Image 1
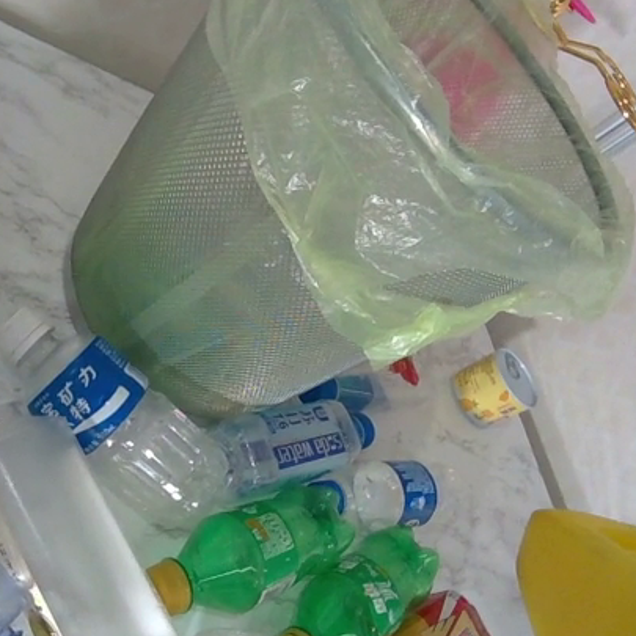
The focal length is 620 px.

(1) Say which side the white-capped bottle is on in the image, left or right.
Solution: Left.
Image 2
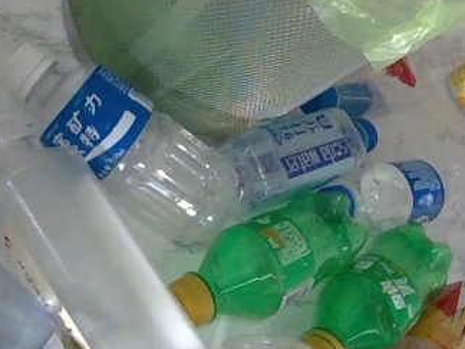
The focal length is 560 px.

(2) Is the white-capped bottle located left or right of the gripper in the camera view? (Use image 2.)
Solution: Left.
